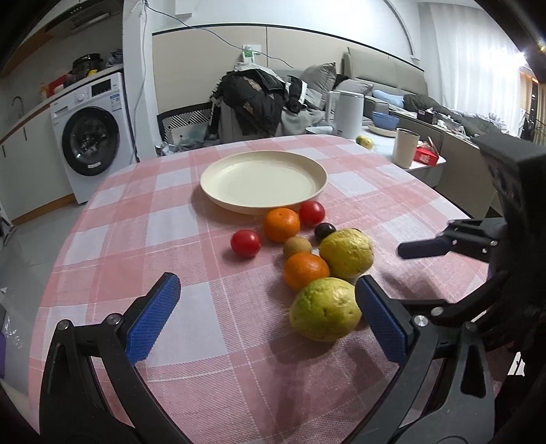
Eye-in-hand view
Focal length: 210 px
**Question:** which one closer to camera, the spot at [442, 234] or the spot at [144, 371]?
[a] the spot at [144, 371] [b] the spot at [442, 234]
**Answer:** [a] the spot at [144, 371]

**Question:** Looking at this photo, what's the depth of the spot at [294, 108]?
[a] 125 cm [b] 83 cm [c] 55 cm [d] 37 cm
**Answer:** [a] 125 cm

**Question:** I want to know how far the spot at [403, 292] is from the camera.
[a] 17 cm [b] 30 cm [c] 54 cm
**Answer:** [a] 17 cm

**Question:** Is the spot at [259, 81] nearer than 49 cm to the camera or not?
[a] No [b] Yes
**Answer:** [a] No

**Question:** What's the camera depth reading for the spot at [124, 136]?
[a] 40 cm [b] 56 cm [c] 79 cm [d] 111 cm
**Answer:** [d] 111 cm

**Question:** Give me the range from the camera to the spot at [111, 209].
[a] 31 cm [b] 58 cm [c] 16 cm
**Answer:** [a] 31 cm

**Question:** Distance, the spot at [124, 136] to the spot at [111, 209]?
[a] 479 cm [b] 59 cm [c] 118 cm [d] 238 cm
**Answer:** [c] 118 cm

